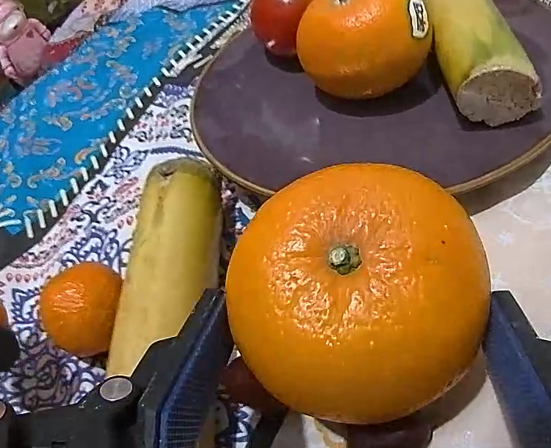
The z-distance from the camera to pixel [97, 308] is 15.5 cm.
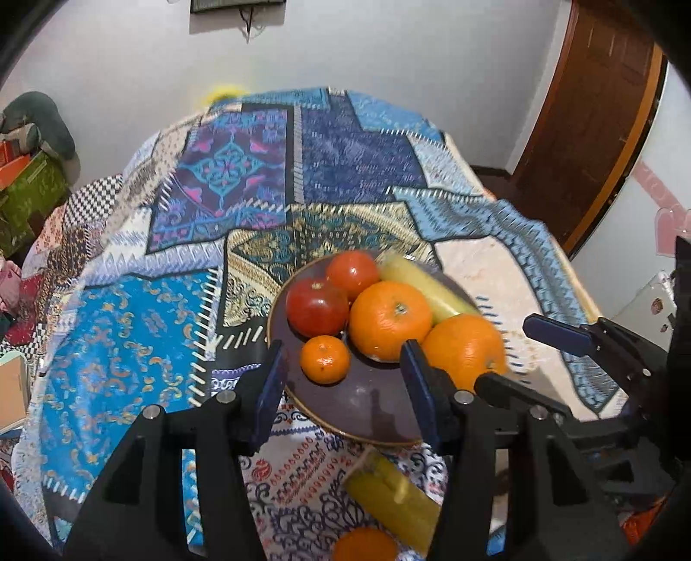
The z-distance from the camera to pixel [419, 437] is 15.0 cm.
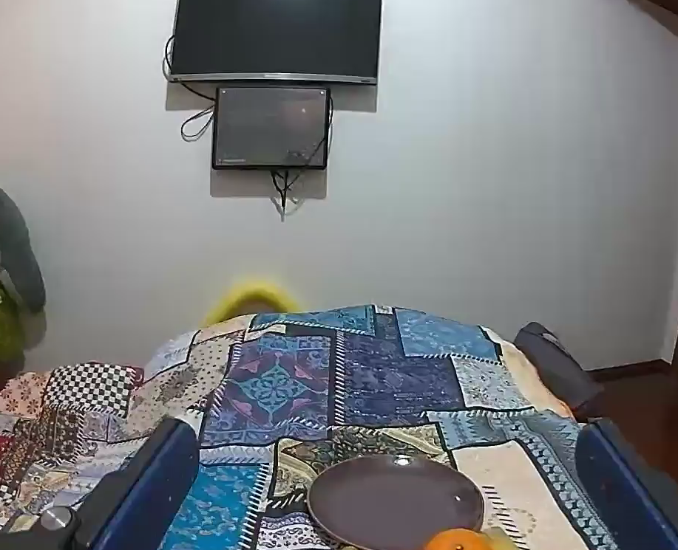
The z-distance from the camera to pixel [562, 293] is 185.1 cm.
